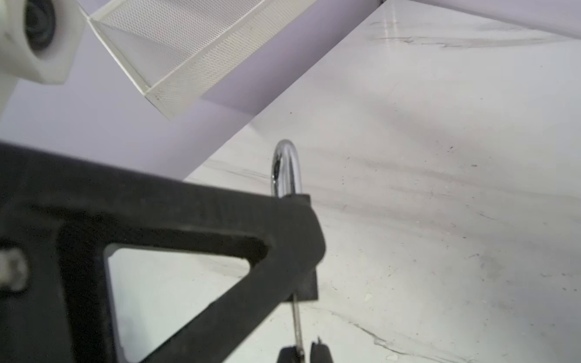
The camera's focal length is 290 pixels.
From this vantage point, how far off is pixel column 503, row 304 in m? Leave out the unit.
0.256

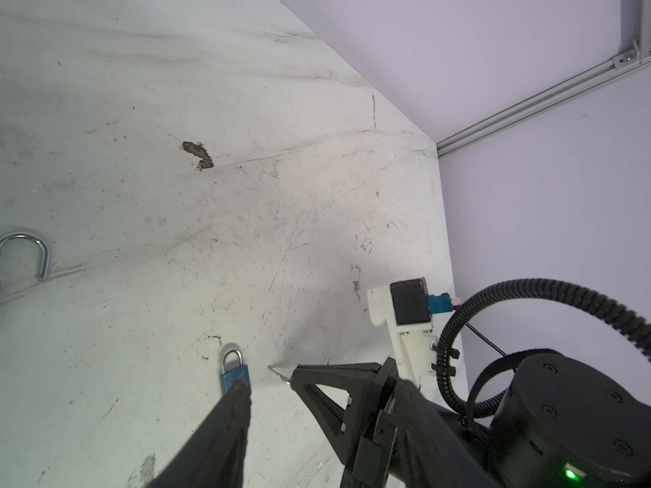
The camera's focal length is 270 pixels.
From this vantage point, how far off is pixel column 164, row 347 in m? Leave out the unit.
0.221

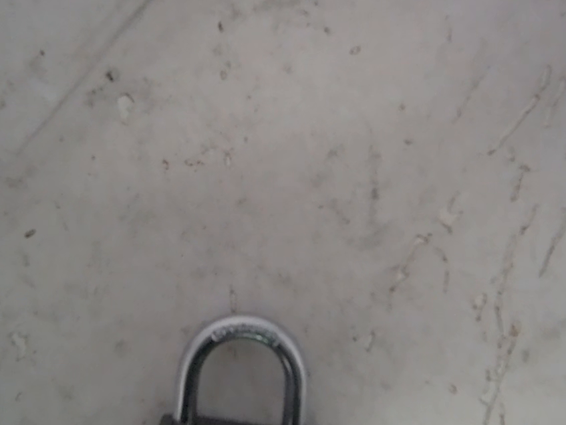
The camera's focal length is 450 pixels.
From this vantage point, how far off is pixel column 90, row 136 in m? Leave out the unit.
0.094

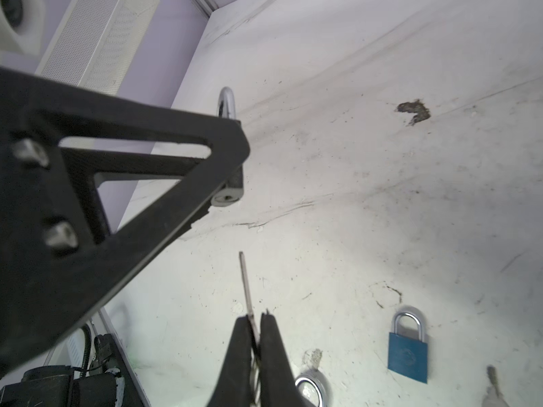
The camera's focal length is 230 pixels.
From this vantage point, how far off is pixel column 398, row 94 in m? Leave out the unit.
0.252

